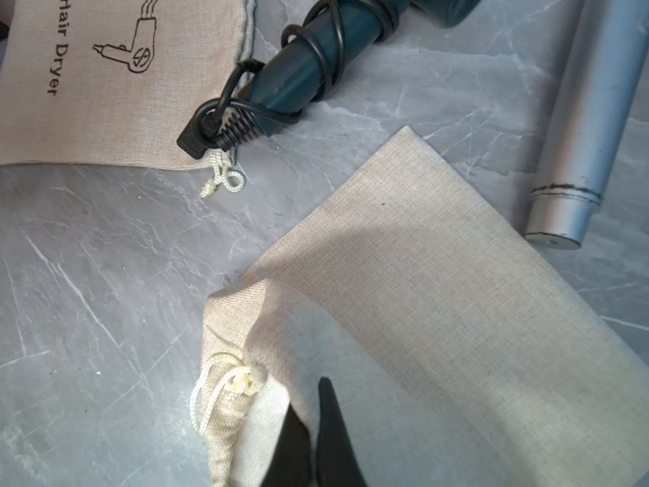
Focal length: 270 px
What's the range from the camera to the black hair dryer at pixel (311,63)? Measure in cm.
Around 16.6 cm.

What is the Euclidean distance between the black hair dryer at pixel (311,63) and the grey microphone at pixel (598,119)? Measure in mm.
Estimated: 162 mm.

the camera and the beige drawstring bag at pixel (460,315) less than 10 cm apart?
No.

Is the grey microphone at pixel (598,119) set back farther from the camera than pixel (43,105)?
No.

